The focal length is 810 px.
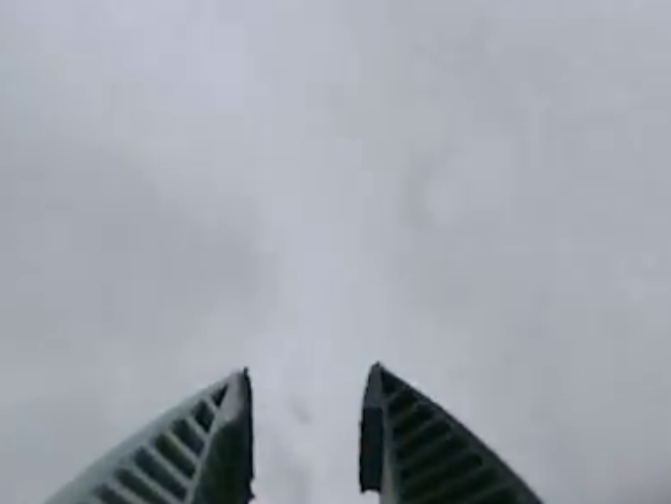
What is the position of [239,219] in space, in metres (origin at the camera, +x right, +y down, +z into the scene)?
(-0.018, -0.006, 0.147)

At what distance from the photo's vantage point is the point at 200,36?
145 millimetres

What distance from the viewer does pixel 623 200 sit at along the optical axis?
155 millimetres

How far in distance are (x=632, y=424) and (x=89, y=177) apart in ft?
0.36

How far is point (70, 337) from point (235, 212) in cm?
3.7

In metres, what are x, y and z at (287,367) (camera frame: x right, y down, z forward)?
(-0.009, 0.021, 0.149)

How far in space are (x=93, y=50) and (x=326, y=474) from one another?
88mm

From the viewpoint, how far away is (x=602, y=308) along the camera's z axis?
15.6 cm

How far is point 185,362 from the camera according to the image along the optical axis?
0.480 ft

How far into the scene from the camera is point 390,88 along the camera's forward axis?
15.0cm

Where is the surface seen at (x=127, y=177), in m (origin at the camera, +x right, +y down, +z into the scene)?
(-0.038, -0.013, 0.144)

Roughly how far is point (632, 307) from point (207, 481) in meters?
0.09

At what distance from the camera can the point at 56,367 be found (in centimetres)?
14.3

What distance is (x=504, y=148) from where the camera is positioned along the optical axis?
0.500ft

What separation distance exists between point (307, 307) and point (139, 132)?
0.04 meters

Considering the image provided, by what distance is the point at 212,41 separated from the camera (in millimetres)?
145

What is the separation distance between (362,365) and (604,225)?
5.2cm

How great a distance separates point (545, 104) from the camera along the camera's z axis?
0.15 m
